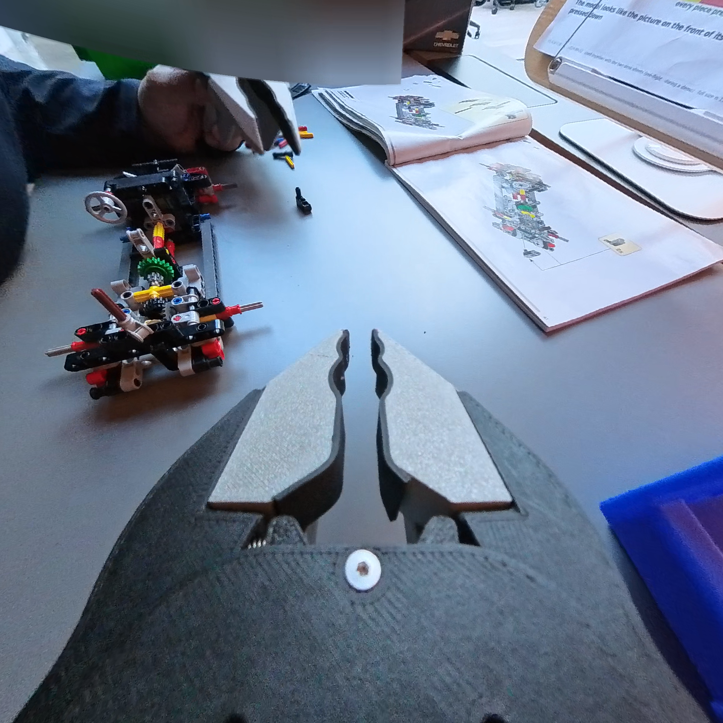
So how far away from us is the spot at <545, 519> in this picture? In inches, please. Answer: 2.4 inches
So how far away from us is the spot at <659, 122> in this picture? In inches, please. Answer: 10.2 inches
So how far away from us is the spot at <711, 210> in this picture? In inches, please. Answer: 11.7 inches
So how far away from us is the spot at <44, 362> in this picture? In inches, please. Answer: 8.1 inches
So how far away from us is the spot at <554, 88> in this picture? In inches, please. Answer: 12.9 inches
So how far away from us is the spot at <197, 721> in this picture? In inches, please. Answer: 1.4 inches
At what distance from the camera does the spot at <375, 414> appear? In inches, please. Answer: 7.3 inches
